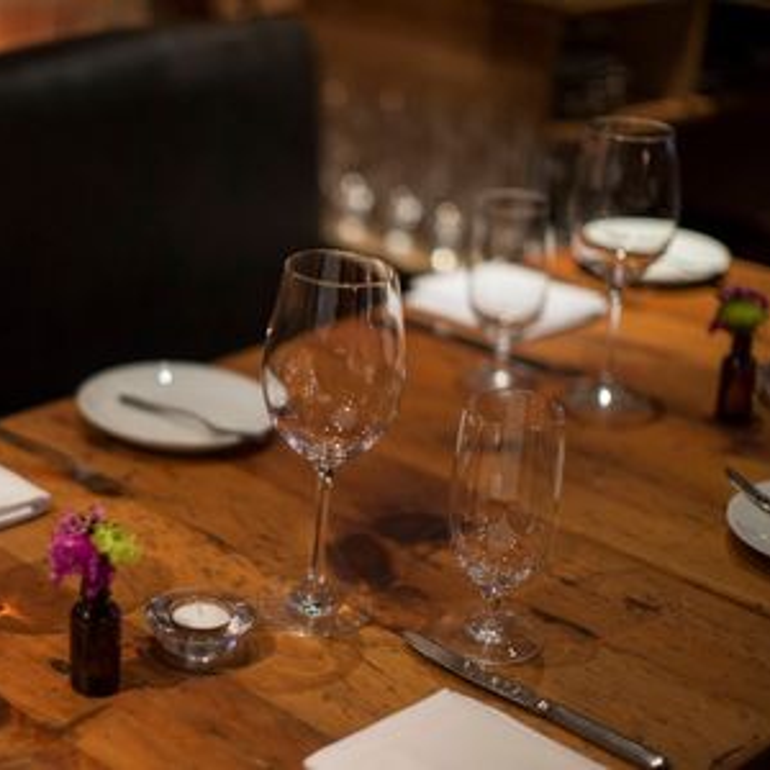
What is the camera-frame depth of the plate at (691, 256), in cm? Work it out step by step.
Opposite edges: (648, 267), (730, 266)
True size across the line of sight ≈ 10.7 cm
Apparent size = √((730 − 648)² + (267 − 266)²) = 82 px
Focal length ≈ 1680 px
Depth = focal length × true size / apparent size = 1680 × 10.7 / 82 = 219.2 cm
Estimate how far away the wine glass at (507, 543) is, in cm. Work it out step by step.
Opposite edges: (516, 388), (489, 666)
True size across the line of sight ≈ 21.7 cm
Apparent size = √((516 − 489)² + (666 − 388)²) = 279 px
Depth = focal length × true size / apparent size = 1680 × 21.7 / 279 = 130.7 cm
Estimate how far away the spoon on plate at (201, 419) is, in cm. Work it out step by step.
Opposite edges: (117, 400), (265, 437)
True size across the line of sight ≈ 15.7 cm
Apparent size = √((265 − 117)² + (437 − 400)²) = 153 px
Depth = focal length × true size / apparent size = 1680 × 15.7 / 153 = 172.4 cm
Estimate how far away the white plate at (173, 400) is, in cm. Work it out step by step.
Opposite edges: (75, 401), (267, 411)
True size across the line of sight ≈ 20.1 cm
Apparent size = √((267 − 75)² + (411 − 401)²) = 192 px
Depth = focal length × true size / apparent size = 1680 × 20.1 / 192 = 175.9 cm
